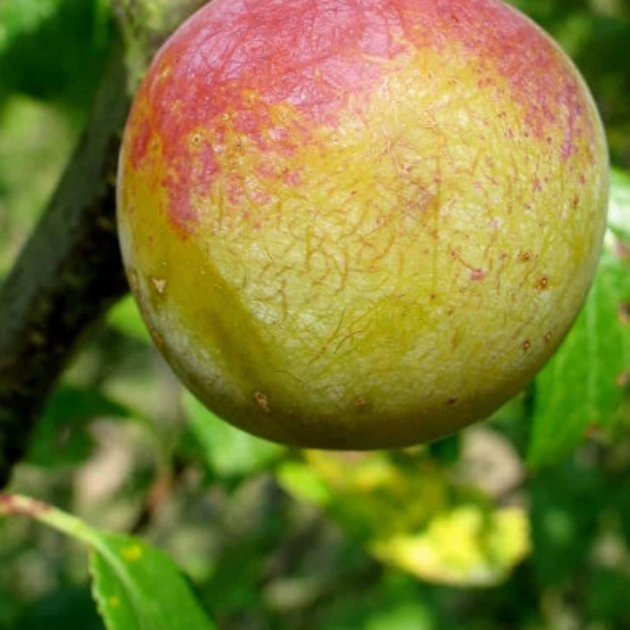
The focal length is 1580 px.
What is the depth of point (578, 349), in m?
0.176
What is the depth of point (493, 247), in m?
0.125
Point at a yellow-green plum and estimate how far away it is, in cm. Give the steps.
Pixel: (361, 206)
Opposite edges: (137, 301), (591, 101)
Apparent span = √((591 - 137)² + (301 - 101)²) = 496 px
Physical span ≈ 3.9 cm
Depth = focal length · physical span / apparent span = 1580 · 3.9 / 496 = 12.4 cm
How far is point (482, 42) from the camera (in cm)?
13.0
